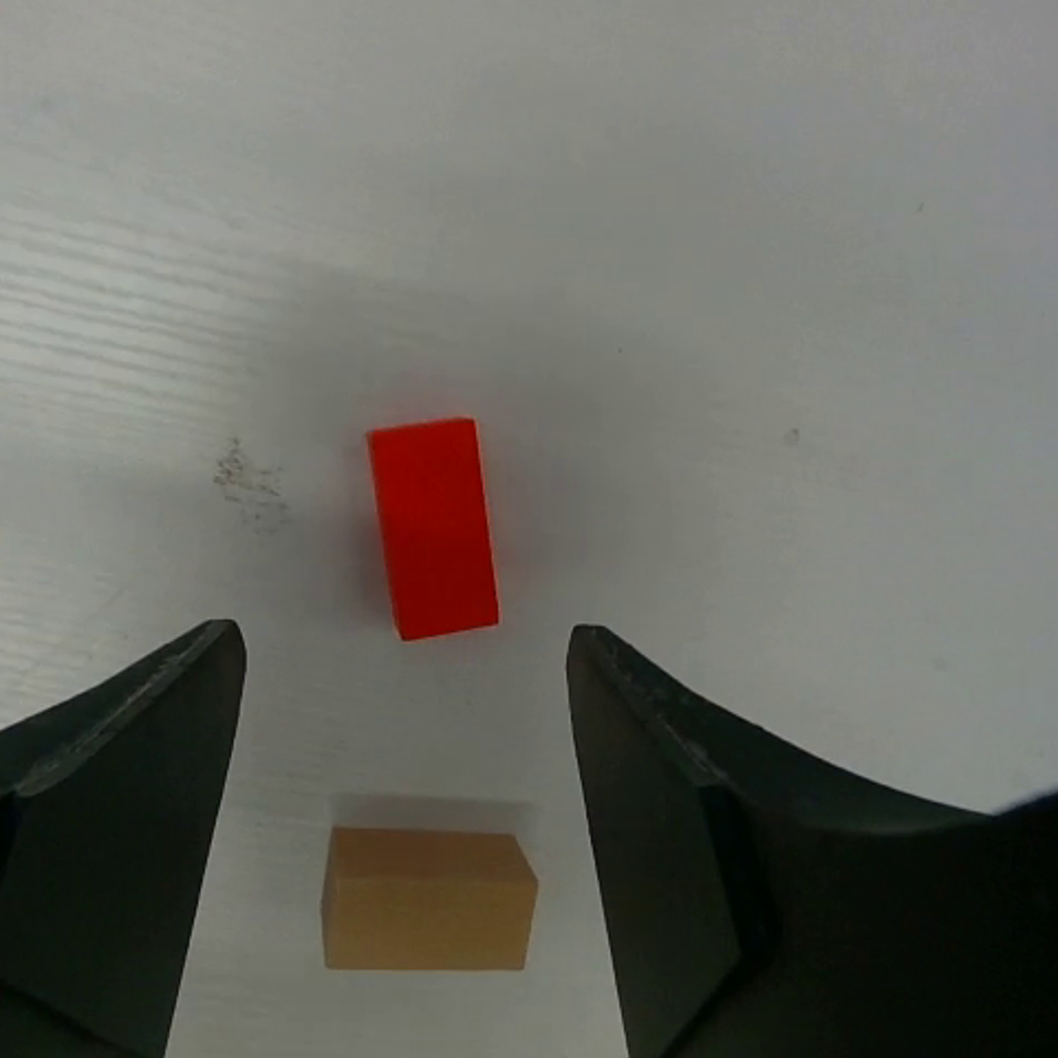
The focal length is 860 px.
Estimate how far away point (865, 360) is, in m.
0.22
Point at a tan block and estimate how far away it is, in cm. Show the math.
Pixel: (413, 898)
Edge pixels: (325, 899), (534, 899)
Apparent span = 534 - 325 = 209 px
Real span ≈ 5.1 cm
Depth = focal length × real span / apparent span = 860 × 5.1 / 209 = 21.0 cm
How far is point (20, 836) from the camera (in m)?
0.07
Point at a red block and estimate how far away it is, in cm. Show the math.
Pixel: (433, 512)
Edge pixels: (421, 423), (449, 631)
Apparent span = √((449 - 421)² + (631 - 423)²) = 210 px
Real span ≈ 4.9 cm
Depth = focal length × real span / apparent span = 860 × 4.9 / 210 = 20.1 cm
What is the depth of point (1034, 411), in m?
0.23
